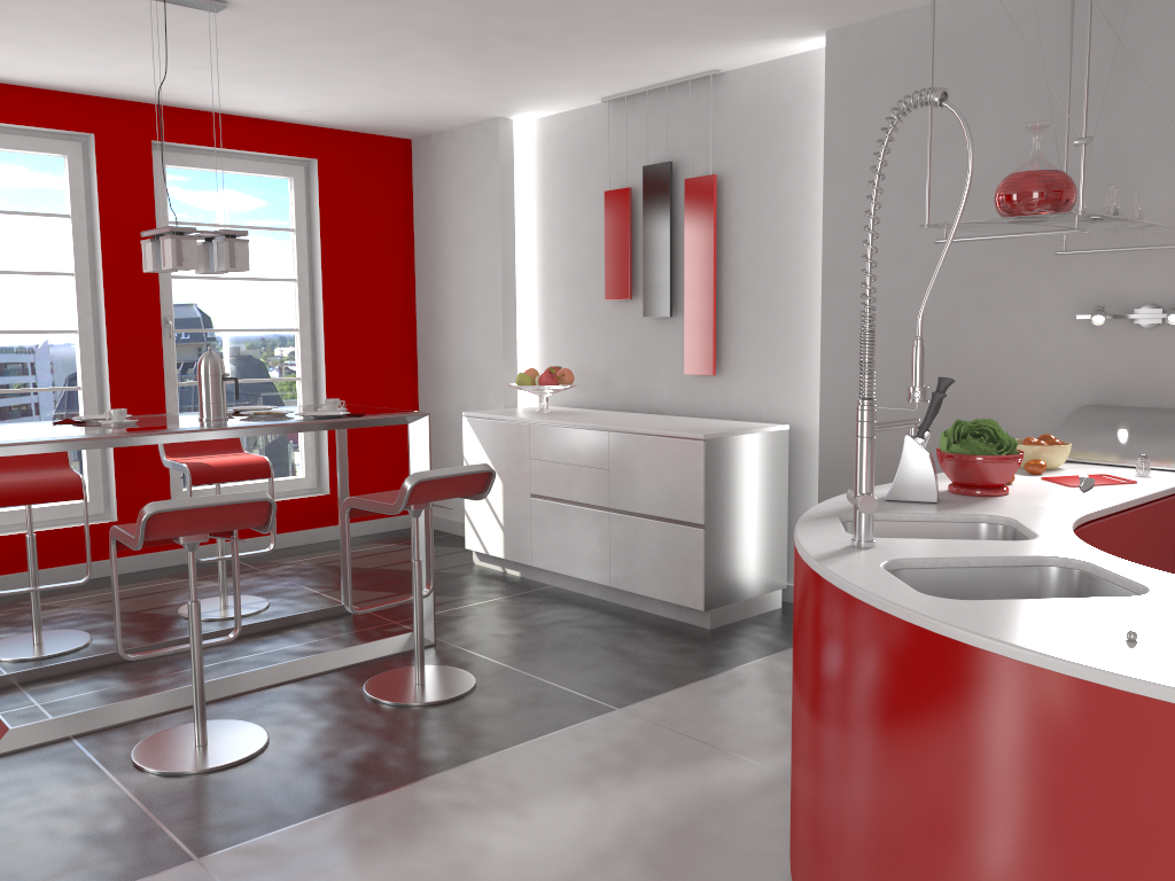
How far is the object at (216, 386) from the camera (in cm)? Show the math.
Opposite edges: (208, 345), (215, 425)
Actual size ≈ 31.6 cm
Apparent size = √((215 - 208)² + (425 - 345)²) = 80 px
Focal length ≈ 1020 px
Distance from the camera = focal length · actual size / apparent size = 1020 · 31.6 / 80 = 402.9 cm
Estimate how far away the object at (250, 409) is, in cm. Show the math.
Opposite edges: (230, 411), (277, 407)
Actual size ≈ 20.6 cm
Apparent size = √((277 - 230)² + (411 - 407)²) = 47 px
Distance from the camera = focal length · actual size / apparent size = 1020 · 20.6 / 47 = 447.1 cm
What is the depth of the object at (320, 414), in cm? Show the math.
Opposite edges: (296, 414), (349, 414)
Actual size ≈ 21.3 cm
Apparent size = 349 - 296 = 53 px
Distance from the camera = focal length · actual size / apparent size = 1020 · 21.3 / 53 = 409.9 cm
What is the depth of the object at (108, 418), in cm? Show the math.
Opposite edges: (74, 419), (135, 419)
Actual size ≈ 24.1 cm
Apparent size = 135 - 74 = 61 px
Distance from the camera = focal length · actual size / apparent size = 1020 · 24.1 / 61 = 403.0 cm
